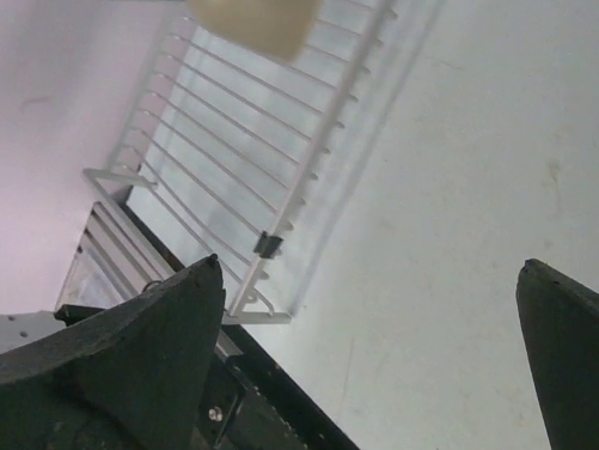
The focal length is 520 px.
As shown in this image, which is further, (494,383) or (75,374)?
(494,383)

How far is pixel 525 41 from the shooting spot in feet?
1.175

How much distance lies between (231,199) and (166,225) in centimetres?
12.4

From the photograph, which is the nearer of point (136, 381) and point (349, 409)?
point (136, 381)

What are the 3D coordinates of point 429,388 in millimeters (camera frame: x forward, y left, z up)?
(383, -99, -123)

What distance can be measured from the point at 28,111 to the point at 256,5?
0.564m

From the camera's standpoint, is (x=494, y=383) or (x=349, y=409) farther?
(x=349, y=409)

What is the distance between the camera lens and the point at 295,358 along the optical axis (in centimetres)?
48.1

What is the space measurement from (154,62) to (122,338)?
0.682 m

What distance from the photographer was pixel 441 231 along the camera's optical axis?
15.34 inches

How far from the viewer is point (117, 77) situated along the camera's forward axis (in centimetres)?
72.2

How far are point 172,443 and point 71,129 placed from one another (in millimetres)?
684

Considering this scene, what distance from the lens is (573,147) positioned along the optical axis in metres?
0.326

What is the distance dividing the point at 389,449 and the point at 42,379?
37.8 cm

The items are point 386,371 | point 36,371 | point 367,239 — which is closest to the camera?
point 36,371

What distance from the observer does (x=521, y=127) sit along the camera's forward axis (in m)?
0.353

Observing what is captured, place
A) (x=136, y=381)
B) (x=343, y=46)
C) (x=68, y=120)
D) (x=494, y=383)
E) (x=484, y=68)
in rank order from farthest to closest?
(x=68, y=120), (x=343, y=46), (x=484, y=68), (x=494, y=383), (x=136, y=381)

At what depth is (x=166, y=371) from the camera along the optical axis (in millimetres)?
113

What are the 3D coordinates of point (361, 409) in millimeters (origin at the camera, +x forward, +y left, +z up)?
(424, -52, -152)

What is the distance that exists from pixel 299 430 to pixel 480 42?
365 millimetres

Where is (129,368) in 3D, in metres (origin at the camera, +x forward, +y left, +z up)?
(0.096, 0.029, -0.025)

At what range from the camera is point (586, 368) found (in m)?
0.095

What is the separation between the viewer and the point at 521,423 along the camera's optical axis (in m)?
0.331
